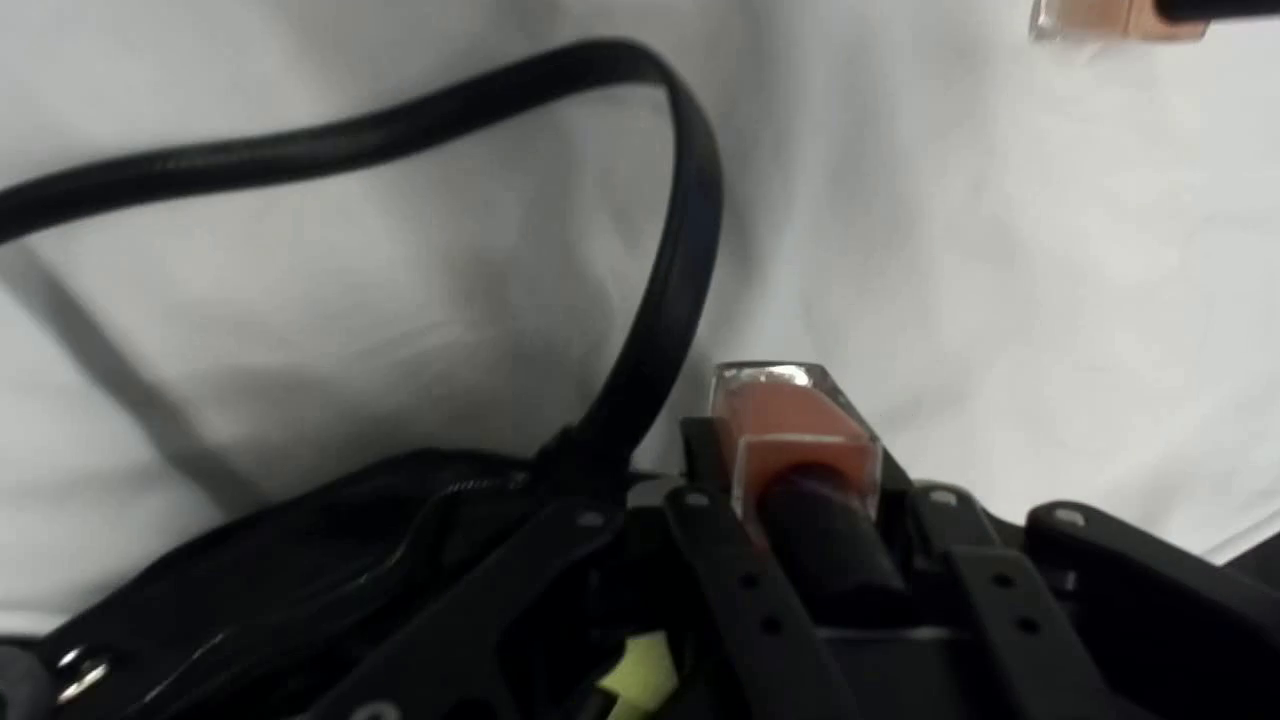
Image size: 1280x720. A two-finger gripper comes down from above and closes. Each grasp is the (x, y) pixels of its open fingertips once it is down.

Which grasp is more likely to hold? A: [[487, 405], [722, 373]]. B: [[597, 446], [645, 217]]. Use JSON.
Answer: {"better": "A", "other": "finger_hits_object"}

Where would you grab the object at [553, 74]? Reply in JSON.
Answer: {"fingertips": [[609, 199], [720, 280]]}

